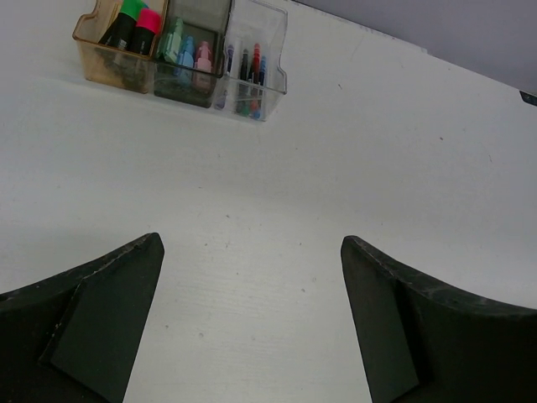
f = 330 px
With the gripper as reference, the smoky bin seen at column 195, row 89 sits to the left.
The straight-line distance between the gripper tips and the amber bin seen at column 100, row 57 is 330 mm.
